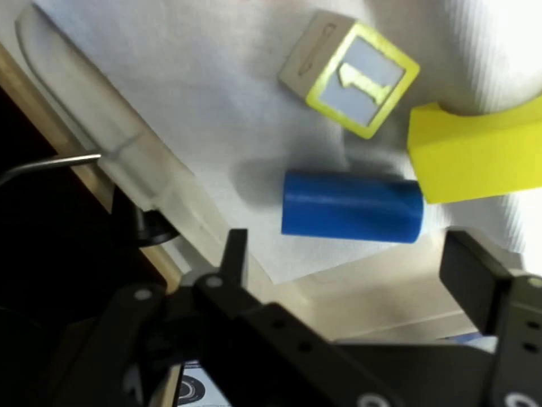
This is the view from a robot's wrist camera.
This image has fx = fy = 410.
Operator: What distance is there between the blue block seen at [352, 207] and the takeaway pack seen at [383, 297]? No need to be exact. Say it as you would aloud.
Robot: four inches
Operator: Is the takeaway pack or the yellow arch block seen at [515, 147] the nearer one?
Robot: the yellow arch block
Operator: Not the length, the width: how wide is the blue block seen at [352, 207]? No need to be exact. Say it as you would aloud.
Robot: one inch
